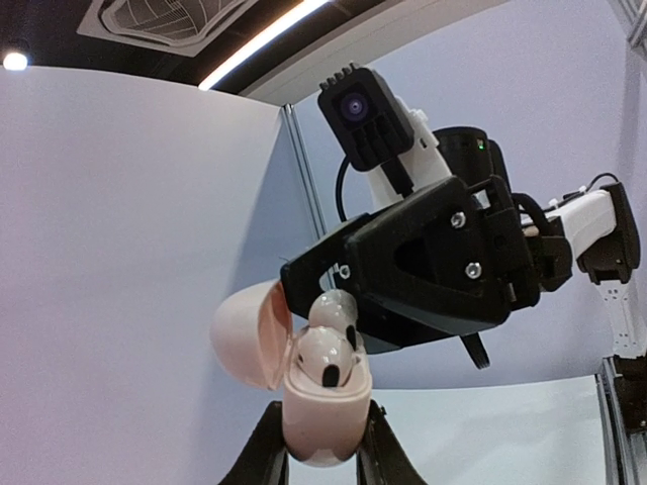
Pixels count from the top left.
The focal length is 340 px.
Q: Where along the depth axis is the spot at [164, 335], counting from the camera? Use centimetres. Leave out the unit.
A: 60.6
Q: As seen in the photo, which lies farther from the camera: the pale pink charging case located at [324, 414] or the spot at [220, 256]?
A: spot at [220, 256]
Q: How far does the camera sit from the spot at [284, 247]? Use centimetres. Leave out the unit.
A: 94.1
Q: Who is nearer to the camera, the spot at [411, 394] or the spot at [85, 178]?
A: spot at [85, 178]
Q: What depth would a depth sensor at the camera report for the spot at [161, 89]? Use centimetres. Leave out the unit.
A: 70.3
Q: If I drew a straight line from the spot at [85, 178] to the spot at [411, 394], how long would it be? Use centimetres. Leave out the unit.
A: 93.5
